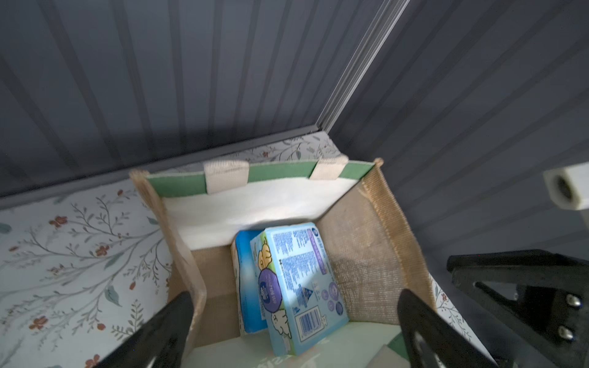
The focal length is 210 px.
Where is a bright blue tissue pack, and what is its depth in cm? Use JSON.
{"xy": [252, 320], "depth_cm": 27.4}
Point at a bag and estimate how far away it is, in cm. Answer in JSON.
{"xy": [336, 193], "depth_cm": 28.7}
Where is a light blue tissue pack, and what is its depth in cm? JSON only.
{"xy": [301, 302], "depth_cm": 25.1}
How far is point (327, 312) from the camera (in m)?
0.265
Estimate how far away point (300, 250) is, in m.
0.289
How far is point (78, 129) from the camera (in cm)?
29.5
